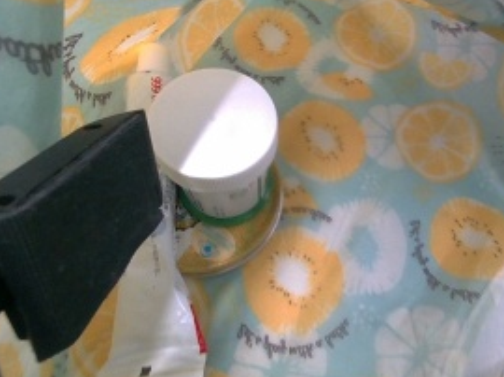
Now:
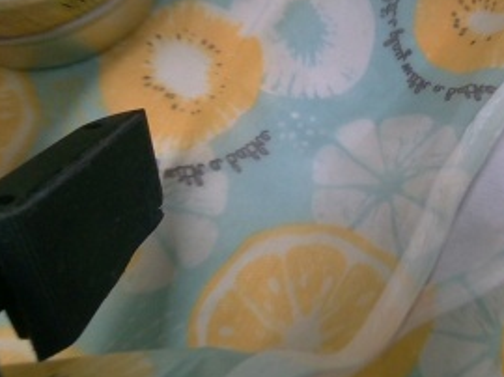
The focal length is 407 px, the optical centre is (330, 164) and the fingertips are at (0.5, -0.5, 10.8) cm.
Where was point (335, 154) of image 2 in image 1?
[387, 333]
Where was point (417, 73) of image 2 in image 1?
[432, 275]
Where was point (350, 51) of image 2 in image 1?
[392, 261]
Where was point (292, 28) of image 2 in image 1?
[358, 248]
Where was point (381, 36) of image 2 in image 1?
[410, 250]
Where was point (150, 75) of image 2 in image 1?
[273, 280]
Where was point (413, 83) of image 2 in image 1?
[430, 282]
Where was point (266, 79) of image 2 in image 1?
[345, 284]
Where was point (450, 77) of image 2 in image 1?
[453, 279]
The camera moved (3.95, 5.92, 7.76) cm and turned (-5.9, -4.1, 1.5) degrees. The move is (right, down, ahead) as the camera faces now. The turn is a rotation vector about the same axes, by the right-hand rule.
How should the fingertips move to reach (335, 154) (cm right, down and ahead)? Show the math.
Same point in image 1: (387, 333)
Lens distortion: small
Corrected for the turn = (387, 333) rotated by (5.9, 4.1, -1.5) degrees = (418, 286)
Disparity in y = 286 - 154 = 132 px
Pixels from centre = 286 - 164 = 122 px
Depth = (focal length * move down - pixels from centre * move ahead) / disparity = (407 * 5.92 - 122 * 7.76) / 132 = (2409.44 - 946.72) / 132 = 1462.72 / 132 = 11.1 cm
Right of the camera = (x - centre x) * depth / focal length = (335 - 330) * 11.1 / 407 = 0.1 cm
Down from the camera = (y - centre y) * depth / focal length = (154 - 164) * 11.1 / 407 = -0.3 cm
Offset = (right, down, depth) - fingertips = (0.1, -0.3, 11.1) - (0.5, -0.5, 10.8) = (-0.4, 0.2, 0.3) cm
Between the fingers? yes
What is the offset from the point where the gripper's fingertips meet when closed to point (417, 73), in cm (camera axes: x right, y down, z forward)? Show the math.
Same point in image 1: (432, 275)
Lens distortion: small
Corrected for the turn = (432, 275) rotated by (5.9, 4.1, -1.5) degrees = (463, 230)
Disparity in y = 230 - 73 = 157 px
Pixels from centre = 230 - 164 = 66 px
Depth = (focal length * move down - pixels from centre * move ahead) / disparity = (407 * 5.92 - 66 * 7.76) / 157 = (2409.44 - 512.16) / 157 = 1897.28 / 157 = 12.1 cm
Right of the camera = (x - centre x) * depth / focal length = (417 - 330) * 12.1 / 407 = 2.6 cm
Down from the camera = (y - centre y) * depth / focal length = (73 - 164) * 12.1 / 407 = -2.7 cm
Offset = (right, down, depth) - fingertips = (2.6, -2.7, 12.1) - (0.5, -0.5, 10.8) = (2.1, -2.2, 1.3) cm
Between the fingers? no
